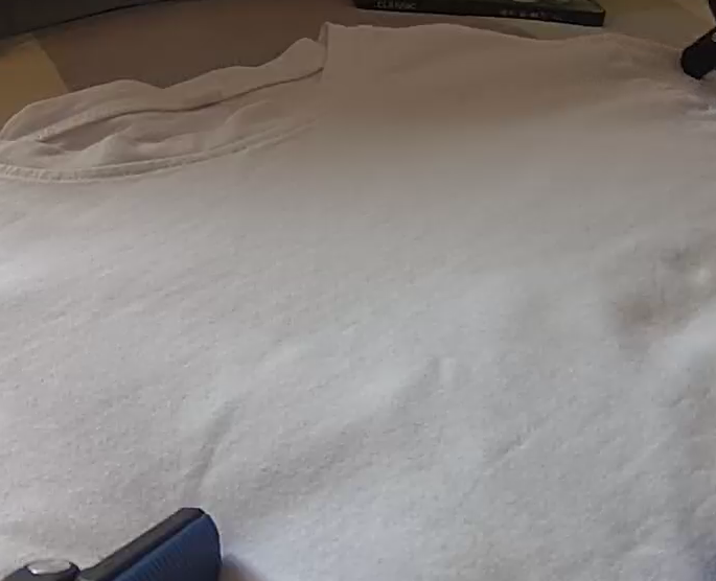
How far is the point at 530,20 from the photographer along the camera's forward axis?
1.486 feet

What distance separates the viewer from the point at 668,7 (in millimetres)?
502

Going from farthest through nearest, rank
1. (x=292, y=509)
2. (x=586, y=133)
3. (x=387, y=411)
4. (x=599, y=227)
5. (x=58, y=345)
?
(x=586, y=133)
(x=599, y=227)
(x=58, y=345)
(x=387, y=411)
(x=292, y=509)

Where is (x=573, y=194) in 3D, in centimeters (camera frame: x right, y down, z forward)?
(7.2, -3.3, 25.5)

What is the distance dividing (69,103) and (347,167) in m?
0.127

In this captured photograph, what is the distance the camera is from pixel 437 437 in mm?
168

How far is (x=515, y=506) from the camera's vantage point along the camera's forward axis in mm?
152

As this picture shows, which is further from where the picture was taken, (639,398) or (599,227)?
(599,227)

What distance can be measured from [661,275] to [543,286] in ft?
0.124

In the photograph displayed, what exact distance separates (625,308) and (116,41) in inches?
12.22

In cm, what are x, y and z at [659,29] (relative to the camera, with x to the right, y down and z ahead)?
(18.9, -17.2, 45.6)

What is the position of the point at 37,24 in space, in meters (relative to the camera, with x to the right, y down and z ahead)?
(-0.197, -0.160, 0.424)

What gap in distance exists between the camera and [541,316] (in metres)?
0.202

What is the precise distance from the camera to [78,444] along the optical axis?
0.551 feet

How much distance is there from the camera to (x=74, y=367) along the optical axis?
18.9 cm

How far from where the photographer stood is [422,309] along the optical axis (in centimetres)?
20.5

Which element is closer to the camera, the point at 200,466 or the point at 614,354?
the point at 200,466

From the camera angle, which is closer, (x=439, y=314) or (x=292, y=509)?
(x=292, y=509)

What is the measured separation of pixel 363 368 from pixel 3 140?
0.199 meters

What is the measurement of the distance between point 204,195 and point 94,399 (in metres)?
0.095

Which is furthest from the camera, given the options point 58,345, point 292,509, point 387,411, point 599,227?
point 599,227

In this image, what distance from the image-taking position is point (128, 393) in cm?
18.1

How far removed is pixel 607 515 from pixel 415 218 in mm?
120
